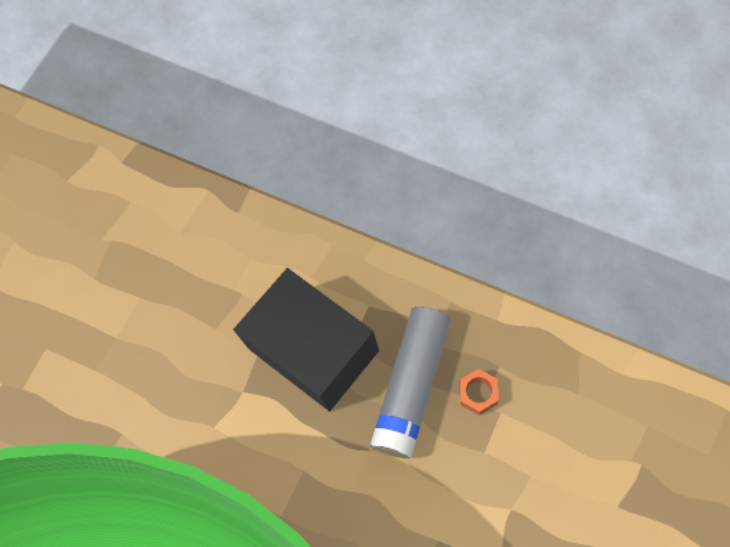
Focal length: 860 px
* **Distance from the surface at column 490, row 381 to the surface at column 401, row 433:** 3.6 centimeters
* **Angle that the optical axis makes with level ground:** 68 deg
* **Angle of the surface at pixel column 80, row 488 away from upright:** 23 deg
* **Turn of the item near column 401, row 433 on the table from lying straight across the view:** 73 deg
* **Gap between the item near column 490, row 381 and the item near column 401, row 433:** 0.9 centimeters
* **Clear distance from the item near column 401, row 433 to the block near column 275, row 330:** 0.8 centimeters
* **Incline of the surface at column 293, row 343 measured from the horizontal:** 0 deg
